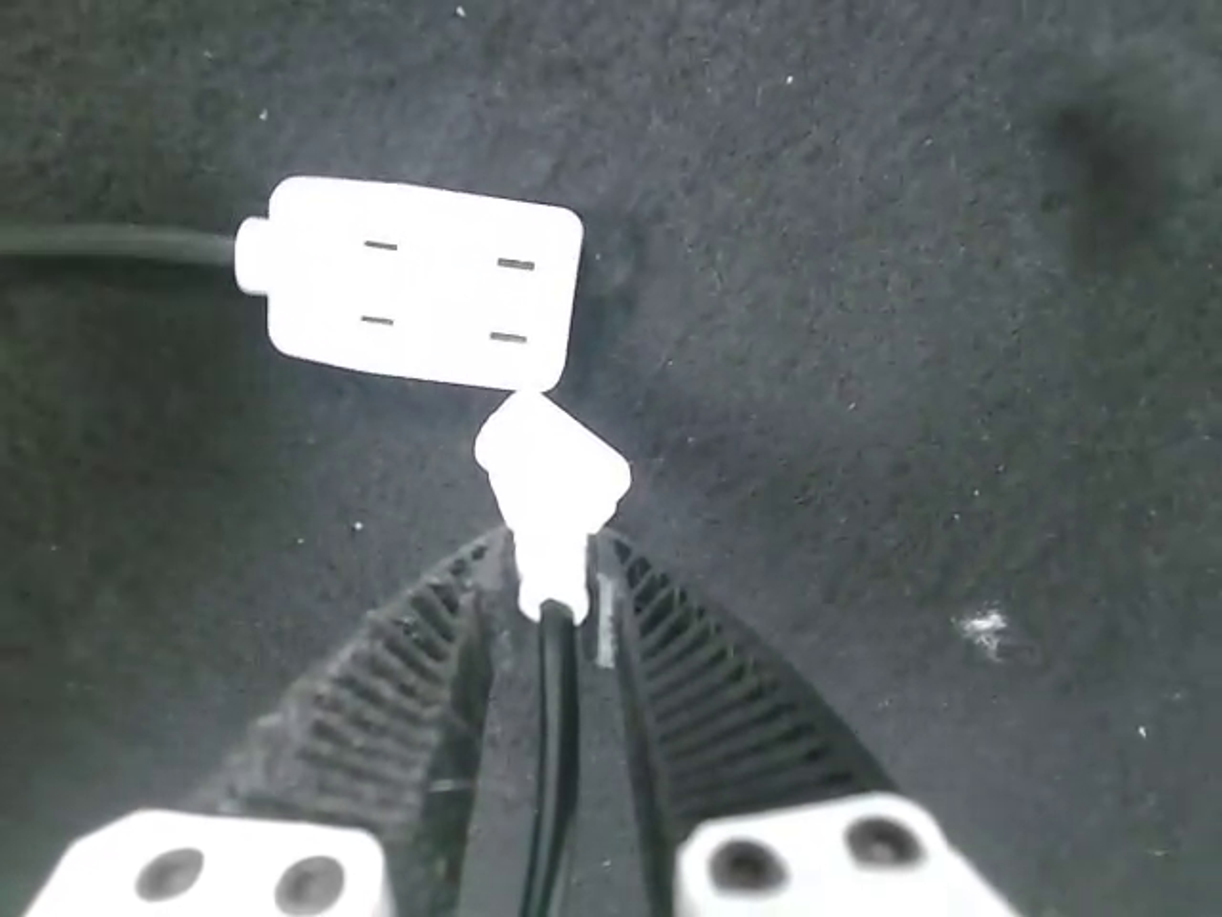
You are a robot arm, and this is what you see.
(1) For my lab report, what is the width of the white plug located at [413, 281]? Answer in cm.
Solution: Around 3.1 centimeters across.
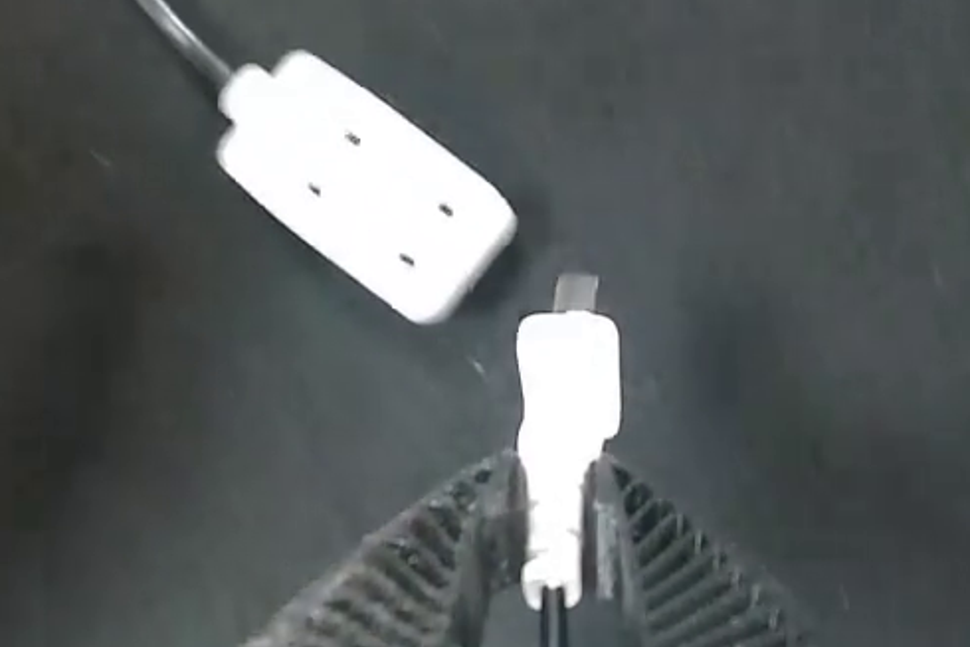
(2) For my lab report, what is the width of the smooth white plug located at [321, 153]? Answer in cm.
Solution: Around 2.9 centimeters across.
